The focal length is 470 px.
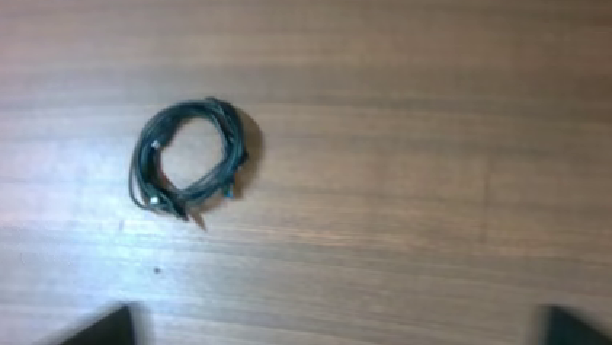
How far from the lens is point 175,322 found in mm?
476

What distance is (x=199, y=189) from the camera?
50.7cm

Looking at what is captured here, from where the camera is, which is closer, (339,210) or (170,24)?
(339,210)

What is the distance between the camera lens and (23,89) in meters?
0.613

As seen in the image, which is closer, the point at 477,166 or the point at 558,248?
the point at 558,248

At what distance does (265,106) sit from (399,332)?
276mm

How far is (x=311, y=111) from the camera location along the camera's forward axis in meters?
0.521

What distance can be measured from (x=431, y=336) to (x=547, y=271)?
123mm

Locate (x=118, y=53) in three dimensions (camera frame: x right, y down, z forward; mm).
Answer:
(-232, -149, 603)

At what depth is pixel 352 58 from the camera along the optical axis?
533mm

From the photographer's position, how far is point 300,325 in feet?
1.476

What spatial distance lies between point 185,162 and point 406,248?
25.7 cm

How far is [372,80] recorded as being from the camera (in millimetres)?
518

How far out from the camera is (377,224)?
1.527ft

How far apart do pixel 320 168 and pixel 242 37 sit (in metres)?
0.199

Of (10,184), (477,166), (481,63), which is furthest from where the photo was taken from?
(10,184)

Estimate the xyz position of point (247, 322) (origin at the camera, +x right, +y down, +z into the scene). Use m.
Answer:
(-0.054, 0.142, 0.461)

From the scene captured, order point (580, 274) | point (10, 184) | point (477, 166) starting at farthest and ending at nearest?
point (10, 184)
point (477, 166)
point (580, 274)

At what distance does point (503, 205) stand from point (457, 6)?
24.0 cm

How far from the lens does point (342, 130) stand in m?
0.506

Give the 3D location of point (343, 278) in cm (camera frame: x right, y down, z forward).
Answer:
(3.7, 10.2, 45.5)

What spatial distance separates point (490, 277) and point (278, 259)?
0.668 feet

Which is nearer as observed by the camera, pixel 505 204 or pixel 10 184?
pixel 505 204
